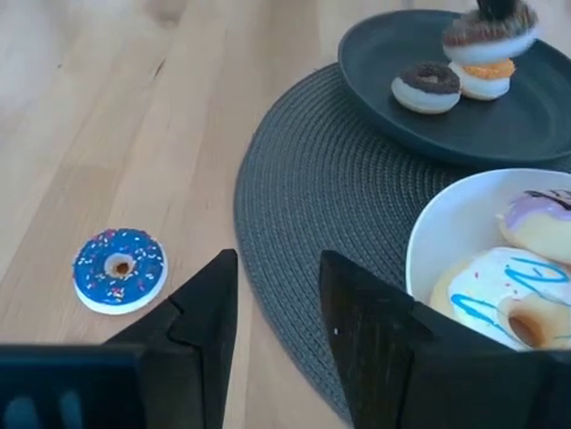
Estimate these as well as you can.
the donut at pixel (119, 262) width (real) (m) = 0.047
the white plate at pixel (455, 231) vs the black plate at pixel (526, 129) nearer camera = white plate
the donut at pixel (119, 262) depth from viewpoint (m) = 0.204
